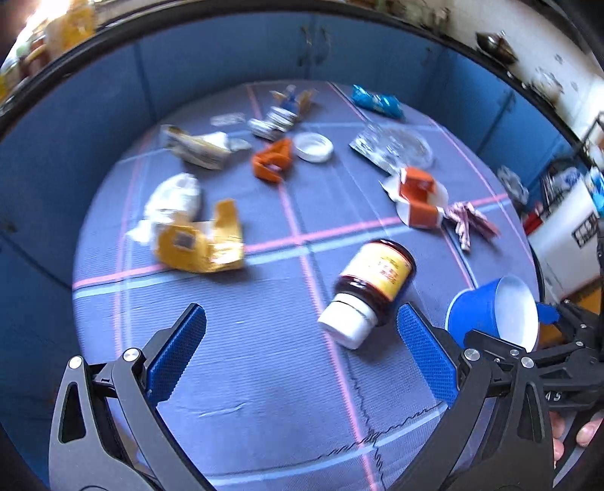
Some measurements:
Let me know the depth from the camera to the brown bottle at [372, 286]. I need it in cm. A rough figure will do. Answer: 13 cm
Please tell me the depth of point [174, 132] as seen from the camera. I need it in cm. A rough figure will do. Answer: 19 cm
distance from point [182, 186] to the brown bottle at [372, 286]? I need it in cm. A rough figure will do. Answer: 17 cm
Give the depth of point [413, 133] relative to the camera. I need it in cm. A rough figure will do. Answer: 30 cm
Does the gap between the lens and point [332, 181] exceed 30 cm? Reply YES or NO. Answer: NO
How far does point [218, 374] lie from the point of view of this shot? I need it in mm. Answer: 131 mm
